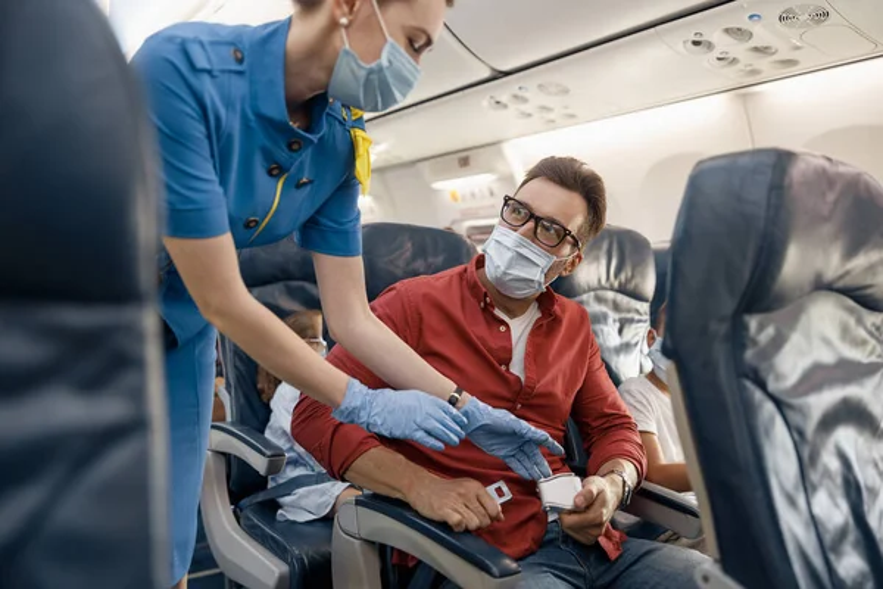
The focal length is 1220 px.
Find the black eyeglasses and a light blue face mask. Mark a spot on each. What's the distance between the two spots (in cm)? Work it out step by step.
Black eyeglasses: at (540, 223), depth ~ 207.5 cm
Light blue face mask: at (515, 264), depth ~ 202.9 cm
Offset across the image ~ 8.5 cm
Depth offset = 207.5 - 202.9 = 4.6 cm
Distance = sqrt(offset across the image**2 + depth offset**2) = sqrt(8.5**2 + 4.6**2) = 9.7 cm
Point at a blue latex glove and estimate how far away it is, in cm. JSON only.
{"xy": [402, 415], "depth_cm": 168.1}
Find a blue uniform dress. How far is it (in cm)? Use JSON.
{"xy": [234, 198], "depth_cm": 158.1}
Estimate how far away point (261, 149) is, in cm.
156.8
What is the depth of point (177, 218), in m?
1.456
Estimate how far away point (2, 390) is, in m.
0.929
